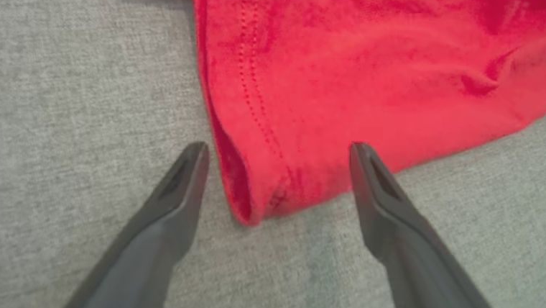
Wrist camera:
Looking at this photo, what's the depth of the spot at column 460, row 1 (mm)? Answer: Close to 177 millimeters.
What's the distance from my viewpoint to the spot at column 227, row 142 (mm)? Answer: Roughly 111 millimeters.
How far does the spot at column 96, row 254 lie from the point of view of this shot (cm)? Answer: It's 9.3 centimeters away.
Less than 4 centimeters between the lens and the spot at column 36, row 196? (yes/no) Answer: No.
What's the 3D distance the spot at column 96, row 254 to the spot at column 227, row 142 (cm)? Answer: approx 4.8 centimeters
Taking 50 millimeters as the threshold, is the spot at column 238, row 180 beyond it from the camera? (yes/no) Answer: Yes.
